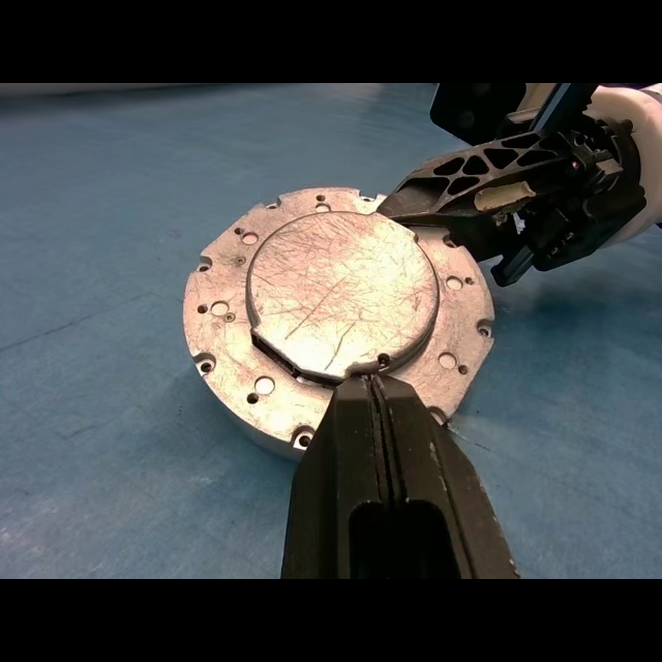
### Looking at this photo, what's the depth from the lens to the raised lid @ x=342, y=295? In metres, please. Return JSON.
{"result_m": 0.113}

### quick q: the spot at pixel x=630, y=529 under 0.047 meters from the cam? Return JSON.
{"result": false}

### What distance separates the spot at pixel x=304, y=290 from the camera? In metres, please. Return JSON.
{"result_m": 0.113}

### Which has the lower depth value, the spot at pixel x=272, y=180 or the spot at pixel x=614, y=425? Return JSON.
{"result": "spot at pixel x=614, y=425"}

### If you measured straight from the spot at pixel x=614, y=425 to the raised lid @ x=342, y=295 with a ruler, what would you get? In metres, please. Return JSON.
{"result_m": 0.112}

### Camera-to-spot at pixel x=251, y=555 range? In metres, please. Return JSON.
{"result_m": 0.103}

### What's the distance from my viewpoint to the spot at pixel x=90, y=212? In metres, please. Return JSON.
{"result_m": 0.245}

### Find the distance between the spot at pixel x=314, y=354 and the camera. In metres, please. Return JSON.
{"result_m": 0.104}

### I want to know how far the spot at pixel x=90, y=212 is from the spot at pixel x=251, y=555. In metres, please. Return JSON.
{"result_m": 0.230}

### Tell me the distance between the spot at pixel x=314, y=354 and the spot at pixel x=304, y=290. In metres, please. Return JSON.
{"result_m": 0.020}

